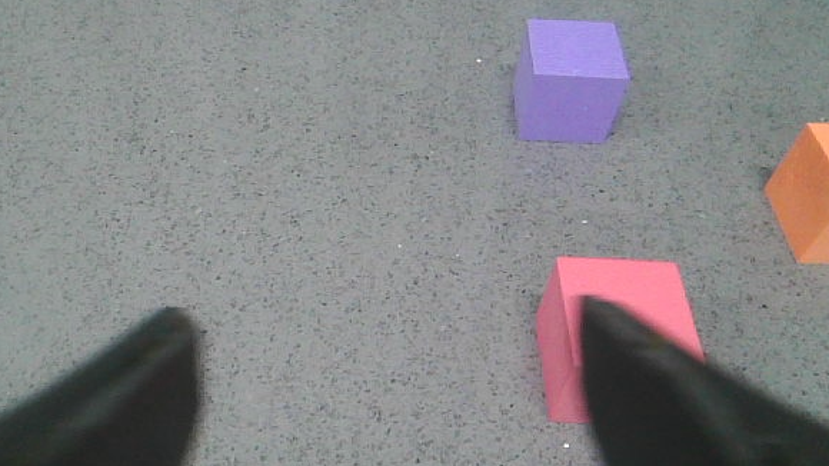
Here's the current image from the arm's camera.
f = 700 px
Input: Is the purple block at pixel column 572, row 77 or the pinkish-red block at pixel column 648, row 288 the nearer one? Reply in plain English.
Output: In this photo, of the purple block at pixel column 572, row 77 and the pinkish-red block at pixel column 648, row 288, the one closer to the camera is the pinkish-red block.
Input: Would a 50 mm slot accommodate the purple block at pixel column 572, row 77 widthwise? Return a boolean.
Output: false
Input: Where along the depth axis is the orange block at pixel column 803, row 185, counting from the camera? Measure in millimetres. Roughly is fine. Reply in plain English.
Output: From where the picture was taken, the orange block at pixel column 803, row 185 is about 424 mm away.
Input: What is the true 3D distance from the orange block at pixel column 803, row 185 to the pinkish-red block at pixel column 648, row 288? Measure in millimetres. Roughly is fine. Reply in plain English.
Output: The segment joining the orange block at pixel column 803, row 185 and the pinkish-red block at pixel column 648, row 288 has a length of 157 mm.
